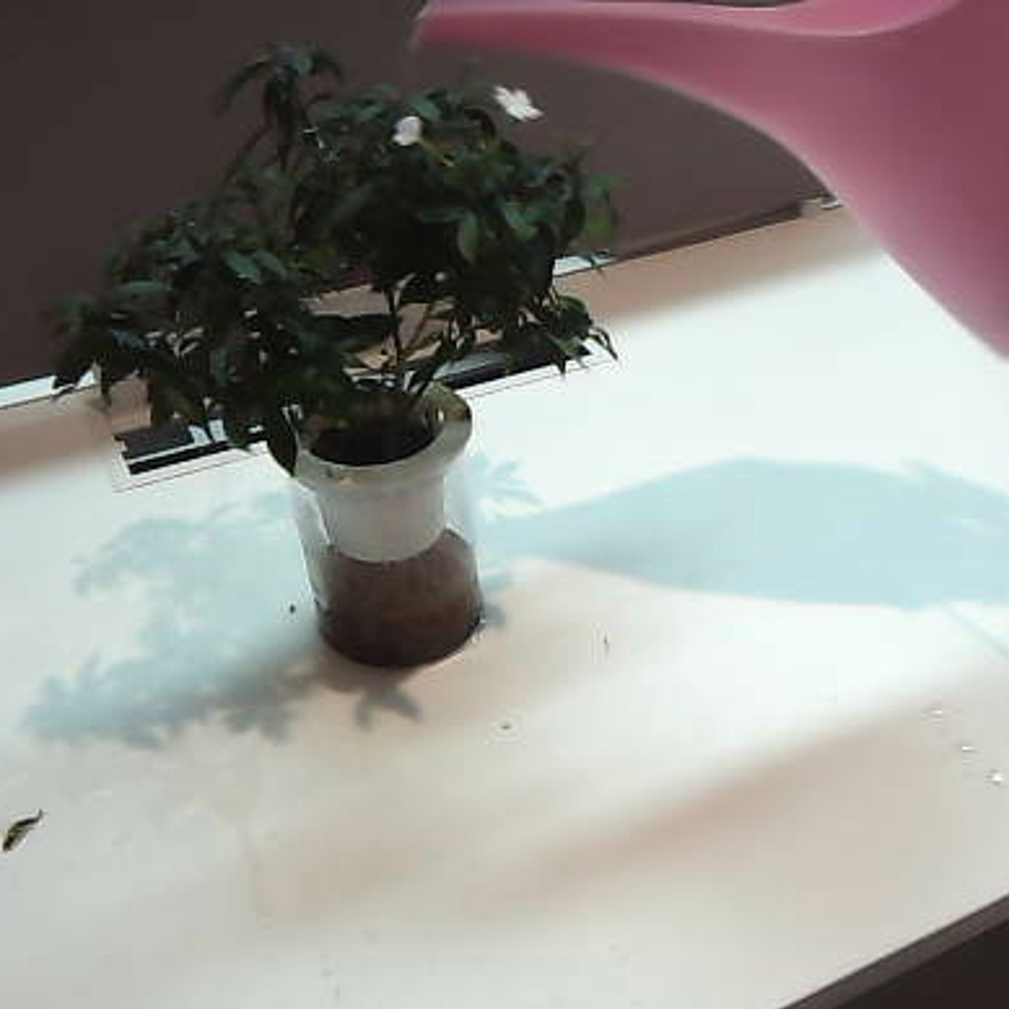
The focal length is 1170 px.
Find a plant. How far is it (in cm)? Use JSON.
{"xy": [387, 195], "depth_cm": 49.5}
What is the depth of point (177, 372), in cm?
50.3
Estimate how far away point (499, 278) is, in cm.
51.2
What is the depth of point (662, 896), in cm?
57.7
